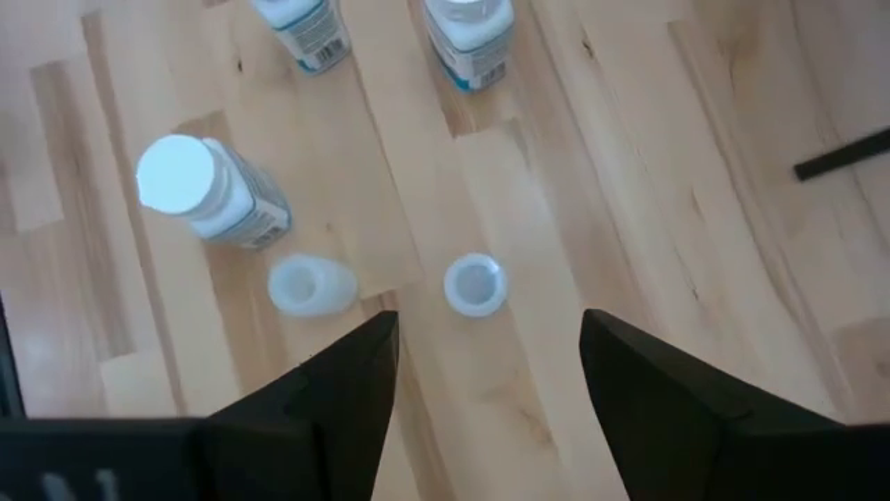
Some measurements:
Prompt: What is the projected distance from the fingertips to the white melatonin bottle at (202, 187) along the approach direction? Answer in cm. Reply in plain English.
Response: Measured along the approach axis, the fingertips are short of the white melatonin bottle at (202, 187) by 11.4 cm.

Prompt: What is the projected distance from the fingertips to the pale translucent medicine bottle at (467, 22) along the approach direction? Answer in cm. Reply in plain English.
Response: Measured along the approach axis, the fingertips are short of the pale translucent medicine bottle at (467, 22) by 15.4 cm.

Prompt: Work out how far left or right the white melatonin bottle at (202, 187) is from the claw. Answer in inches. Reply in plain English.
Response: I need to move sideways to line up with the white melatonin bottle at (202, 187), and the move is 5.1 in left.

